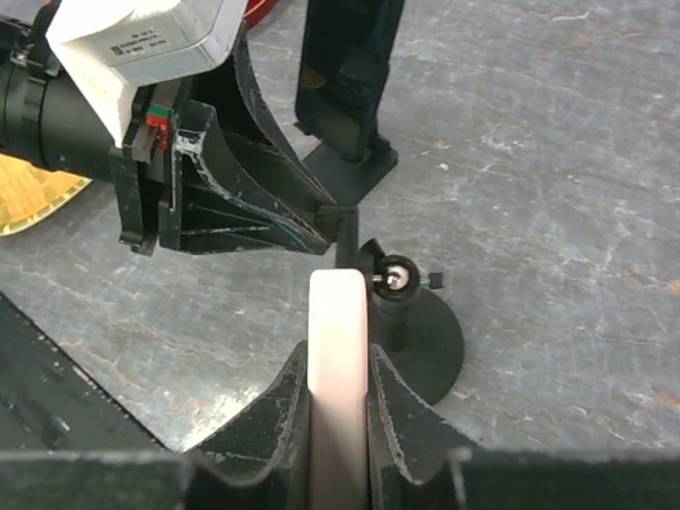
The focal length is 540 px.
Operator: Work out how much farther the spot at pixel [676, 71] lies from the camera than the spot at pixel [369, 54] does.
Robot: Around 15.3 centimeters, I think.
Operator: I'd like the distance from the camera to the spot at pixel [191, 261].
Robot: Its depth is about 50.0 centimeters.
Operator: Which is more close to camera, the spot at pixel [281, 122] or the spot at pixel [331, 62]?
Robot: The nearer one is the spot at pixel [331, 62].
